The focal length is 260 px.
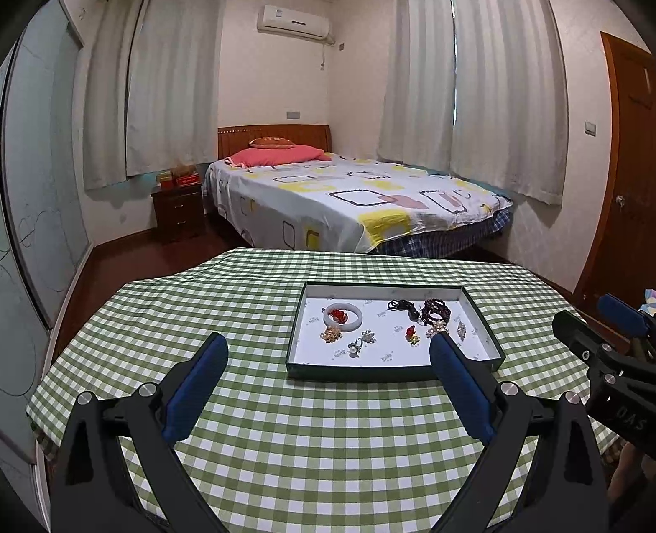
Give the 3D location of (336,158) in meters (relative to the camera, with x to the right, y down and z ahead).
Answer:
(0.088, -1.143, 2.559)

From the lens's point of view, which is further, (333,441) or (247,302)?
(247,302)

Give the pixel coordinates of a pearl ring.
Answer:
(354, 348)

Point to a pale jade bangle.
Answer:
(343,317)

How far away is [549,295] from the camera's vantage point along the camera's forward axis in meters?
0.509

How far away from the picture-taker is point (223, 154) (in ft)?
7.343

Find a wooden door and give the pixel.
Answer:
(634, 183)

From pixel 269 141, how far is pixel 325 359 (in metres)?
2.269

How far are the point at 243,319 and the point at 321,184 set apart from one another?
90.1 centimetres

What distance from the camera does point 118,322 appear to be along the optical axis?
39.9cm

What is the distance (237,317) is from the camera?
1.503 feet

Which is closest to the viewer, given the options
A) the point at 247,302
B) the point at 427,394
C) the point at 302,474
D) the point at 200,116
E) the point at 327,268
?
the point at 302,474

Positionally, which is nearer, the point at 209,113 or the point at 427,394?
the point at 427,394

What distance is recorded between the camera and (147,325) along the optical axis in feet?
1.338

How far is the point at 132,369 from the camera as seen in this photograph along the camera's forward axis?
0.310 m

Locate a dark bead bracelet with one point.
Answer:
(435,309)

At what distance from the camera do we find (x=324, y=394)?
32.0 cm

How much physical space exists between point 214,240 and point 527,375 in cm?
221.1

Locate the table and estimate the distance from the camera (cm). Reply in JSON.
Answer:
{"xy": [287, 433], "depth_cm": 26.2}

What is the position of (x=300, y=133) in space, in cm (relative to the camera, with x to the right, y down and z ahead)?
(-31.4, -153.2, 267.6)

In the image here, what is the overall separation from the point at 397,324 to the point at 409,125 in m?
2.033

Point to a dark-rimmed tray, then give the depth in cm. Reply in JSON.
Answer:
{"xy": [394, 373], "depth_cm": 32.3}

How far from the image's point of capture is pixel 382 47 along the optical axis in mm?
1872
